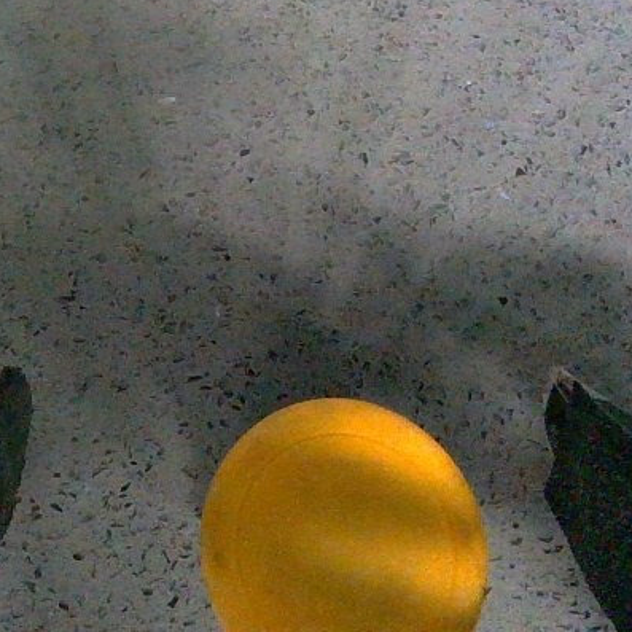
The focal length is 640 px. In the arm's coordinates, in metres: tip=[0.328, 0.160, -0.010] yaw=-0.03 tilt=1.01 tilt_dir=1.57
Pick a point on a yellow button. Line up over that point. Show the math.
Yellow button: pixel (341, 519)
Spot straight below the gripper: (267, 460)
Error right in the picture ≈ 0.007 m
Error up in the picture ≈ -0.020 m
Picture right, in the arm's axes = (cos(yaw), sin(yaw)) = (cos(-0.03), sin(-0.03)) = (1.000, -0.030)
Picture up, in the arm's axes = (-sin(yaw), cos(yaw)) = (0.030, 1.000)
Move = error right × picture right + error up × picture up = 0.007 × (1.000, -0.030) + (-0.020) × (0.030, 1.000) = (0.006, -0.020) m
Goal = tip + move = (0.328, 0.160) + (0.006, -0.020) = (0.334, 0.140) m
Distance to move = √(0.006² + (-0.020)²) = 0.021 m
Lined up before moving (within 0.02 m)? 0.021 ≥ 0.02, so no
